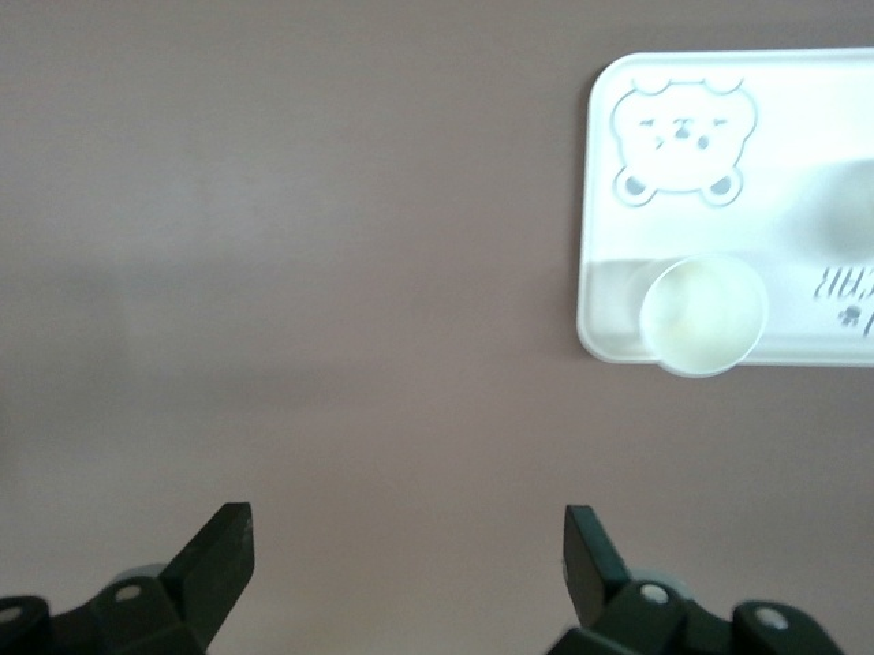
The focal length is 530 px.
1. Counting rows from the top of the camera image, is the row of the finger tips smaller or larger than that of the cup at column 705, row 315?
The row number is larger for the finger tips.
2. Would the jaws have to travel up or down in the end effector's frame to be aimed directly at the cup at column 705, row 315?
For pointing at the cup at column 705, row 315, the required vertical shift in the gripper's own frame is up.
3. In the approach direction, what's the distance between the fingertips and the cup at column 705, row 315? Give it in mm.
About 251 millimetres along the axis.
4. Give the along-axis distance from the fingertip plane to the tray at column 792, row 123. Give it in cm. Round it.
23 centimetres from the fingertips.
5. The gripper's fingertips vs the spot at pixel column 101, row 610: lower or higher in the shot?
The gripper's fingertips are higher in the shot.
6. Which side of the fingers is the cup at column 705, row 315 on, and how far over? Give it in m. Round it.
Roughly 0.21 metres to the right for the cup at column 705, row 315.
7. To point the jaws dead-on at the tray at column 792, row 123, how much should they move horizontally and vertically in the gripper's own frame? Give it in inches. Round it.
The alignment correction needed for the tray at column 792, row 123 in the gripper's own frame is 10 inches to the right and 8 inches up.
